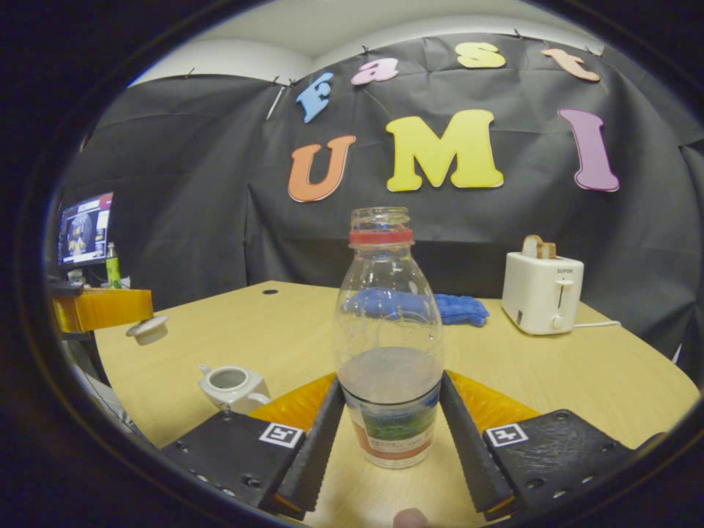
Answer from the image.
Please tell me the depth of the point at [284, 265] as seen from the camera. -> ~35.5 inches
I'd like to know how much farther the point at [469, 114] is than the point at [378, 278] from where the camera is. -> ~15.0 inches
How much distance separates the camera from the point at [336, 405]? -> ~4.2 inches
